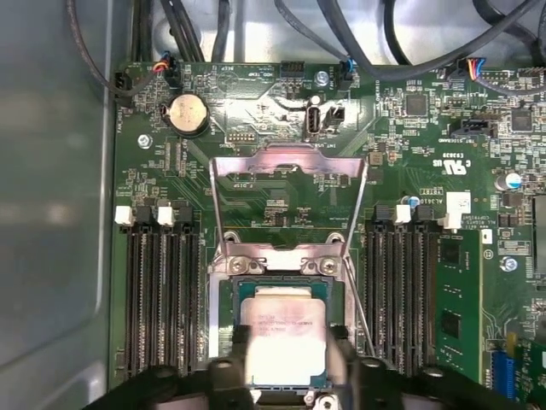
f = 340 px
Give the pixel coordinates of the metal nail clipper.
no metal nail clipper in view

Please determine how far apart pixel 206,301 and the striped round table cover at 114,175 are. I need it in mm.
no striped round table cover visible

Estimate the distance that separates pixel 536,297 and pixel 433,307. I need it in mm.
59

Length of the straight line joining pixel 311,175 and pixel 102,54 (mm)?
123

